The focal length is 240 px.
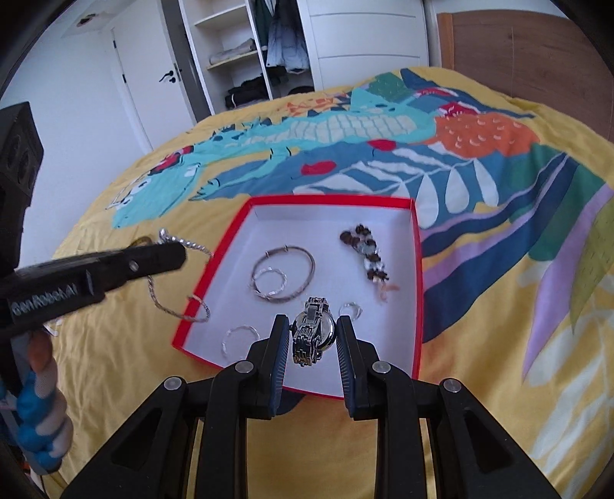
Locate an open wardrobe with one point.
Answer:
[245, 57]

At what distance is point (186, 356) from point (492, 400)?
0.276 m

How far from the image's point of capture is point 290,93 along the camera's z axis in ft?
4.937

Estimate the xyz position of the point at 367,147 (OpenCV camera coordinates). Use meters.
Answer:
(0.103, -0.216, 0.401)

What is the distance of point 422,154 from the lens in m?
0.364

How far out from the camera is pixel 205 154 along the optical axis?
588 mm

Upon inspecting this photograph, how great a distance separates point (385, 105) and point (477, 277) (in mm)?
694

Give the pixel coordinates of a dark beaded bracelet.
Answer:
[365, 253]

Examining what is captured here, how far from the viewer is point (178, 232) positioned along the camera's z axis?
347 millimetres

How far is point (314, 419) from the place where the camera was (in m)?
0.155

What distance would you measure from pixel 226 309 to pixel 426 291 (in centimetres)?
20.2

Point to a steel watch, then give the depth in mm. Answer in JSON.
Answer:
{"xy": [313, 332], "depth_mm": 110}

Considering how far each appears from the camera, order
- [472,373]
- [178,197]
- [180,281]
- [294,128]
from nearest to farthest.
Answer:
[472,373]
[180,281]
[178,197]
[294,128]

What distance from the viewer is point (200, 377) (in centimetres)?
18.9

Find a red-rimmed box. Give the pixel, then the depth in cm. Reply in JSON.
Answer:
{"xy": [418, 268], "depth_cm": 19.1}

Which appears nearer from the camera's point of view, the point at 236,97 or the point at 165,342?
the point at 165,342

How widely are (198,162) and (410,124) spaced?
0.553m

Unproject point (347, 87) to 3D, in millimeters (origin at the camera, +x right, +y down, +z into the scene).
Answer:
(158, -790, 854)

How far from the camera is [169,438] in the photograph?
0.137 ft

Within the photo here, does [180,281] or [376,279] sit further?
[180,281]

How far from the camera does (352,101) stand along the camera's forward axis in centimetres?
68.5

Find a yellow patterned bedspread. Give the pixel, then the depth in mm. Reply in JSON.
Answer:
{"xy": [479, 384], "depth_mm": 129}
